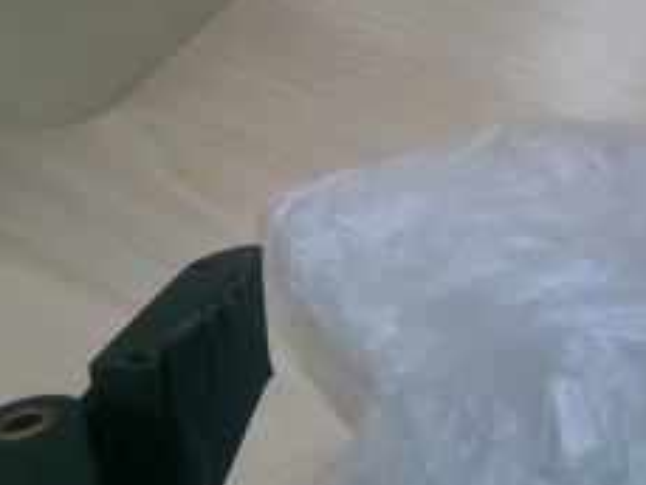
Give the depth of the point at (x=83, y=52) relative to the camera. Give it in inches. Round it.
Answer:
approximately 10in
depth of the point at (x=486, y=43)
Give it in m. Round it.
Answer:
approximately 0.29m
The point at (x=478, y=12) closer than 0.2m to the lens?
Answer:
nope
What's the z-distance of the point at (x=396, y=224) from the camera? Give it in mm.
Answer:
approximately 204mm
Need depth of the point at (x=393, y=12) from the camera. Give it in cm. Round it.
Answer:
approximately 31cm
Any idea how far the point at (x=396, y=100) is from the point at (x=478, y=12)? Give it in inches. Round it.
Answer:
approximately 3in
